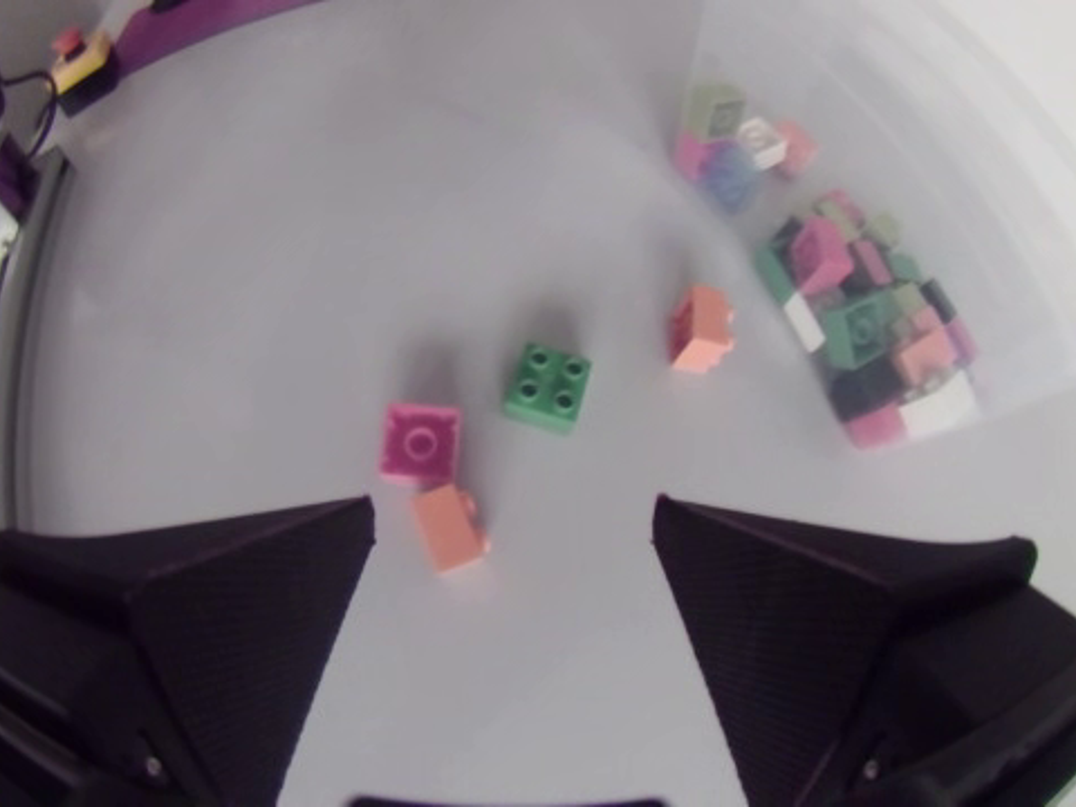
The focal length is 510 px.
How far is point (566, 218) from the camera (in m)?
0.287
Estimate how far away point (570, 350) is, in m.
0.254
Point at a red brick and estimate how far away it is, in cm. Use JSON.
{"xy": [424, 442], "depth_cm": 21.3}
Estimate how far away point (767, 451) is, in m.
0.239
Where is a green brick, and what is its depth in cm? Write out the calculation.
Pixel: (548, 386)
Edge pixels: (534, 425), (559, 351)
Size in pixels = √((559 − 534)² + (425 − 351)²) = 78 px
Actual size ≈ 3.5 cm
Distance from the camera = focal length × actual size ÷ size in pixels = 510 × 3.5 ÷ 78 = 22.9 cm
